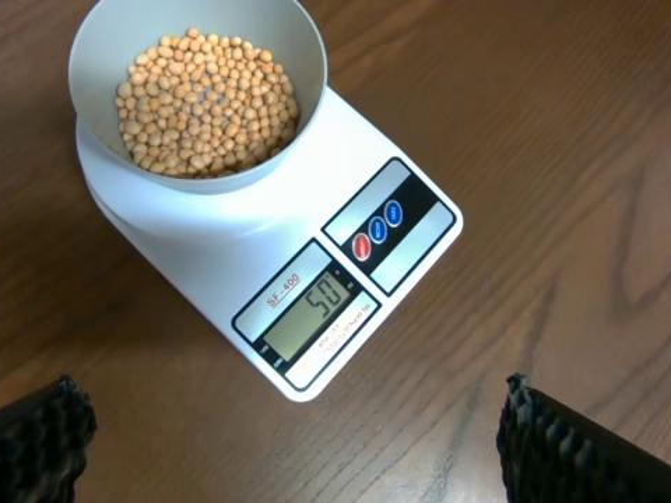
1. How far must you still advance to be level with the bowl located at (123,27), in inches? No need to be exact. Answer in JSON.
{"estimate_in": 7}
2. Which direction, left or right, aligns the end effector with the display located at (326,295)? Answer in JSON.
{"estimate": "right"}
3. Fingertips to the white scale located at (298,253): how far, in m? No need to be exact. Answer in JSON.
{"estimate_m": 0.17}
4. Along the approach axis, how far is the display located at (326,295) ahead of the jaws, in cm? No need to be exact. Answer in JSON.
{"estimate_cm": 15}
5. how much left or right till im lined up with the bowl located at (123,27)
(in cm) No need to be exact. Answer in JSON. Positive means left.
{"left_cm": 9}
